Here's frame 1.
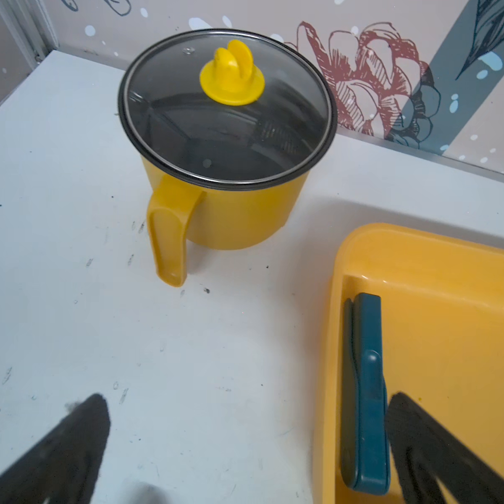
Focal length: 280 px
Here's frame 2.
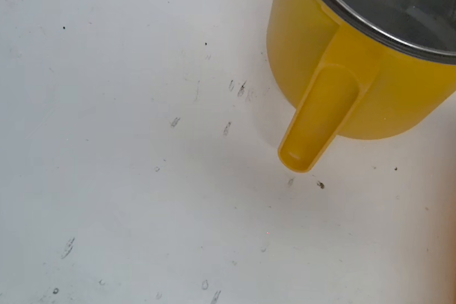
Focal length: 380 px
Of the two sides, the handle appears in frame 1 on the left.
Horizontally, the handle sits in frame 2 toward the right.
